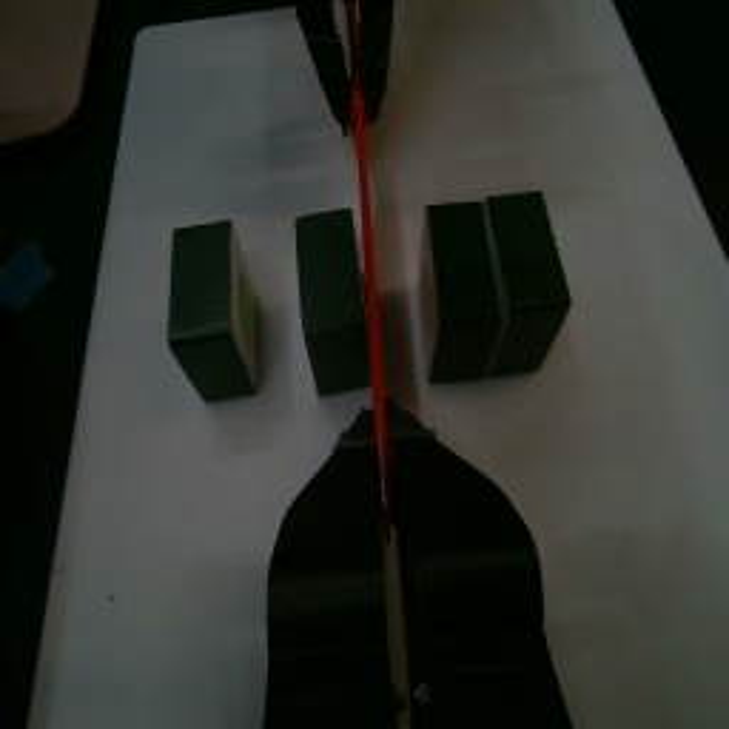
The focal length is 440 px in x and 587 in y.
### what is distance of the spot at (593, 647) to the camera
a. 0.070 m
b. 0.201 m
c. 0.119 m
c

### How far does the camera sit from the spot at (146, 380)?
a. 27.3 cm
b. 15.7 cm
b

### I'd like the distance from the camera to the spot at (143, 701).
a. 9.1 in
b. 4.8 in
b

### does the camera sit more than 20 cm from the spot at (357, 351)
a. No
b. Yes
a

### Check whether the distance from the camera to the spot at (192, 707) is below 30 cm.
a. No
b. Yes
b

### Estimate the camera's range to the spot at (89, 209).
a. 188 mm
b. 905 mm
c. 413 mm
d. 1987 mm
a

